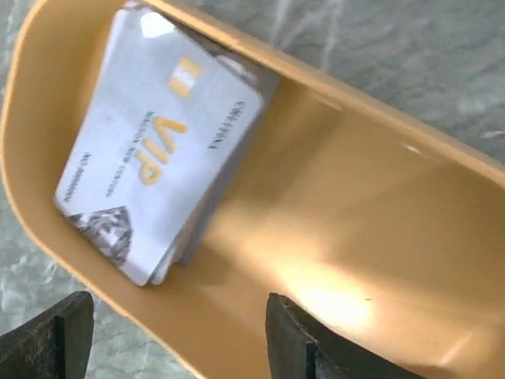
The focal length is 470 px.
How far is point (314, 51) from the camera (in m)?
0.158
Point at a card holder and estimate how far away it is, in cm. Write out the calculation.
Pixel: (374, 223)
Opposite edges: (201, 378), (350, 87)
Size in pixels = sqrt((350 - 201)**2 + (378 - 87)**2) = 327 px
Actual size ~ 10.1 cm
Depth = focal length * actual size / size in pixels = 470 * 10.1 / 327 = 14.5 cm
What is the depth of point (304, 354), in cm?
9.7
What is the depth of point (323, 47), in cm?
15.6
